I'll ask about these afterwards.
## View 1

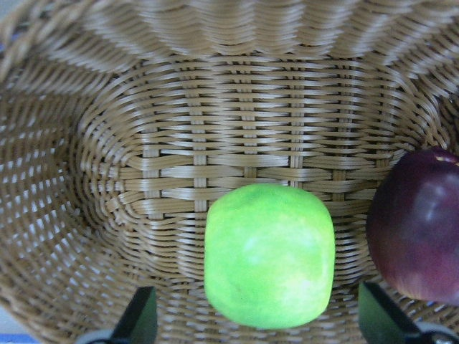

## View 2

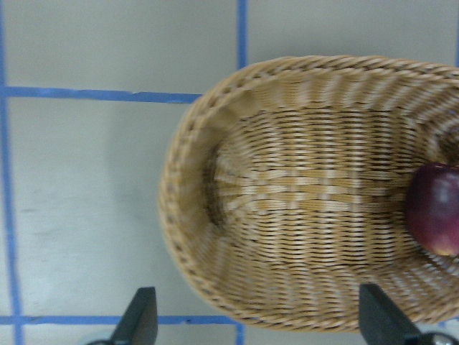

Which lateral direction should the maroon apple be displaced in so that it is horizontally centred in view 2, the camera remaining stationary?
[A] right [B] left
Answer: [B] left
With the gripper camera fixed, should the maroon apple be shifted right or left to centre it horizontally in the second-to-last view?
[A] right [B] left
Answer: [B] left
